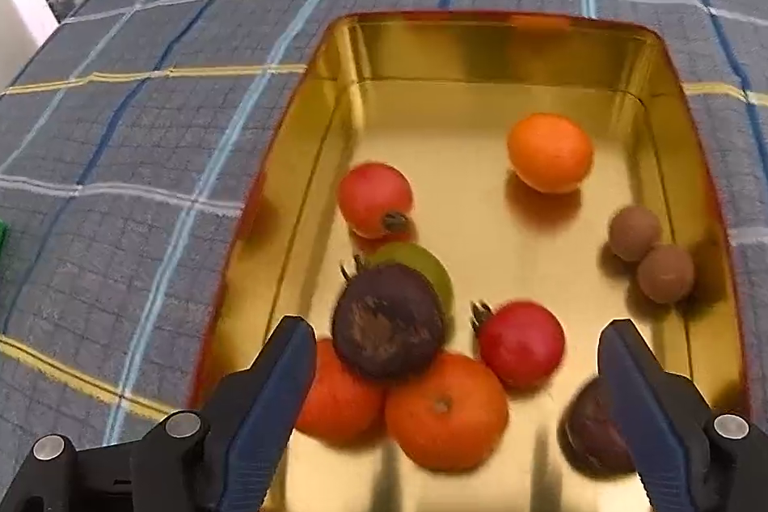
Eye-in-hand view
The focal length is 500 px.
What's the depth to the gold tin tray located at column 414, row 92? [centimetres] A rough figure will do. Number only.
28
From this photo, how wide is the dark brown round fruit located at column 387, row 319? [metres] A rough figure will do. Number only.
0.04
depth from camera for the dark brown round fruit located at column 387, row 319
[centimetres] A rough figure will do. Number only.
14
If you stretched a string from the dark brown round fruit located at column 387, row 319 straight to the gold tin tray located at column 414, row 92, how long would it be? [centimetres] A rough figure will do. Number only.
16
